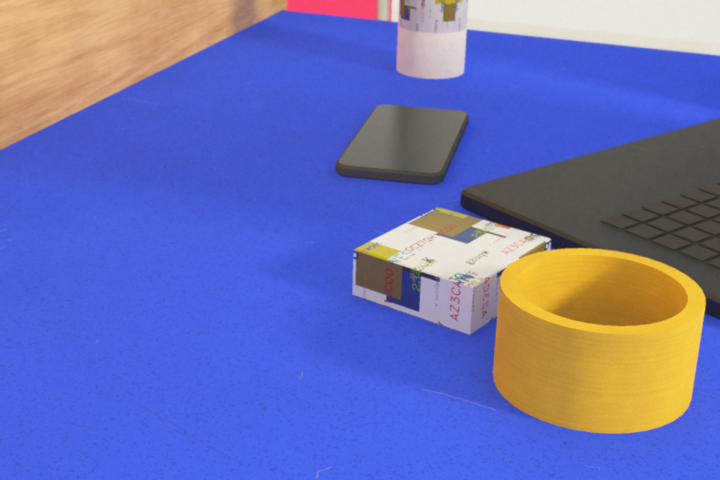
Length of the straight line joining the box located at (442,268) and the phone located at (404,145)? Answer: Somewhere around 0.255 m.
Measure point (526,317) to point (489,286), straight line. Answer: Roughly 0.086 m.
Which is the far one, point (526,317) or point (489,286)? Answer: Point (489,286), it's more distant.
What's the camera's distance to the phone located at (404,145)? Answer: About 0.860 m.
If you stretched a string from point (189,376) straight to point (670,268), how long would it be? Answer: About 0.230 m apart.
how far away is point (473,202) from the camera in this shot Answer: Approximately 0.759 m.
